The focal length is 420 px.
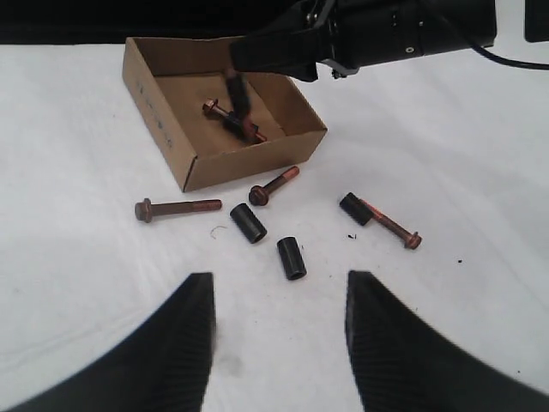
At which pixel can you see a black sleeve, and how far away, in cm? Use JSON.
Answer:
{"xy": [238, 93], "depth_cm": 42.4}

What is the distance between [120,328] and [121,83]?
250mm

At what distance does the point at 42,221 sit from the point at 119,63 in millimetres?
203

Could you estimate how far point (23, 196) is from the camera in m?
0.325

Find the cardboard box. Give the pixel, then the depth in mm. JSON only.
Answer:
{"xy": [164, 120], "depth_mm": 372}

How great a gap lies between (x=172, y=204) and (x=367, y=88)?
1.167 ft

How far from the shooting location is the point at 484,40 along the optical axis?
0.928 ft

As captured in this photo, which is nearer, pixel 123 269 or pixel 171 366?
pixel 171 366

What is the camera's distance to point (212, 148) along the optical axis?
0.419 m

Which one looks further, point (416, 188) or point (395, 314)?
point (416, 188)

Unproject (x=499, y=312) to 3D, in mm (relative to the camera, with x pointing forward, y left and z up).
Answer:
(426, -224, -125)

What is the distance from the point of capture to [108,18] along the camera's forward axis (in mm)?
500

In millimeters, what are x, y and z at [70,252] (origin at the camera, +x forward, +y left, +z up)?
(312, 149, -48)

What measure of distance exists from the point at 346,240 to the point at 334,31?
0.644 feet

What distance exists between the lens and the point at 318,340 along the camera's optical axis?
33.9 cm

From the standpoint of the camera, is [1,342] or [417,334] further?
[1,342]

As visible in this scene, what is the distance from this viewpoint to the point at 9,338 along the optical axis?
26.6 cm

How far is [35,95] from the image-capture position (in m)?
0.384

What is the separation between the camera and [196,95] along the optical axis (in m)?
0.457
